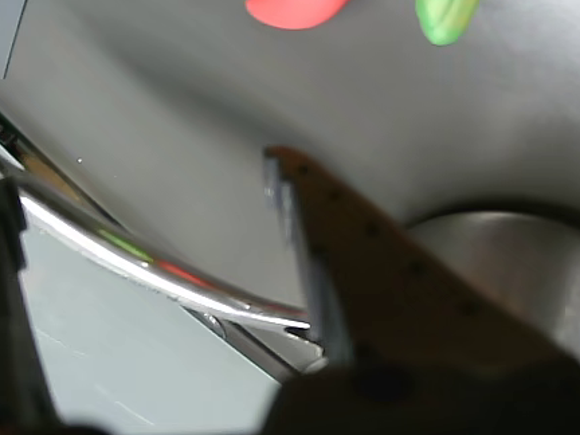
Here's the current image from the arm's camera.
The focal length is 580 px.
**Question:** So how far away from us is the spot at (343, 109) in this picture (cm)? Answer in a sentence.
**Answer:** Relative to the camera, the spot at (343, 109) sits at a depth of 28.5 centimetres.

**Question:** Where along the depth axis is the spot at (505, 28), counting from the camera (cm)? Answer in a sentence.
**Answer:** The spot at (505, 28) appears at a camera distance of 20.8 centimetres.

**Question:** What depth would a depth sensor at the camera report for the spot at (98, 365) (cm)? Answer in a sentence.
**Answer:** In camera coordinates, the spot at (98, 365) has a depth of 48.3 centimetres.

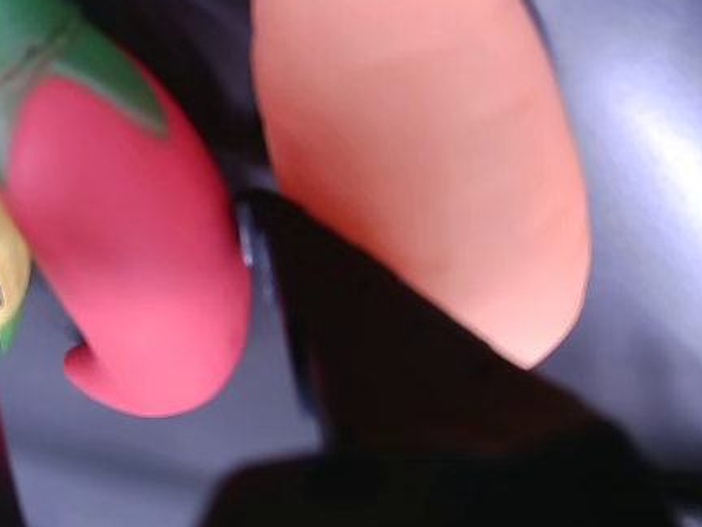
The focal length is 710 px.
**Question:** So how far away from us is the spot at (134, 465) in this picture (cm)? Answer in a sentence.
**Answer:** Relative to the camera, the spot at (134, 465) sits at a depth of 22.9 centimetres.

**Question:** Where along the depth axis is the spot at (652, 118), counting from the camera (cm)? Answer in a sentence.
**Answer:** The spot at (652, 118) appears at a camera distance of 11.3 centimetres.

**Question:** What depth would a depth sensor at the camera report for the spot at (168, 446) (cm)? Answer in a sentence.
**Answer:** In camera coordinates, the spot at (168, 446) has a depth of 21.3 centimetres.

